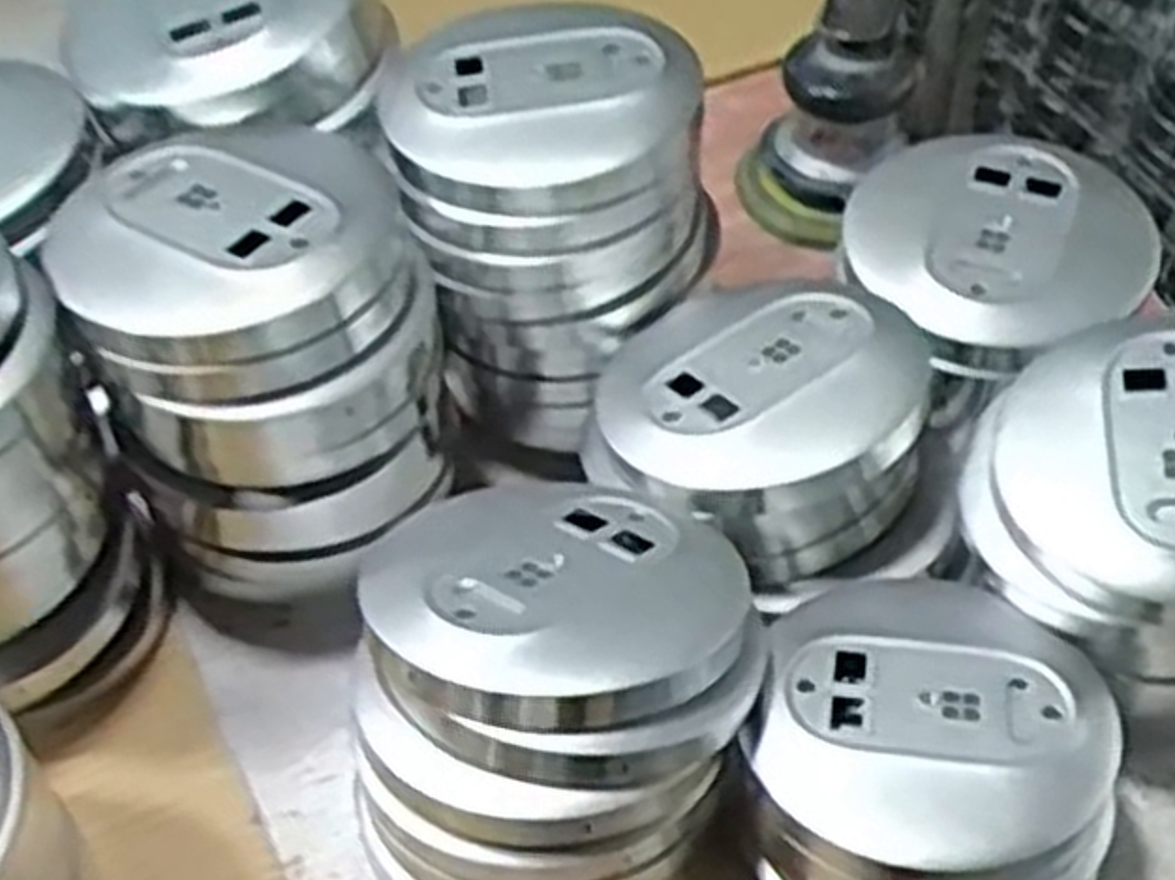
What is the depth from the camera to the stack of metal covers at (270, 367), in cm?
63.2
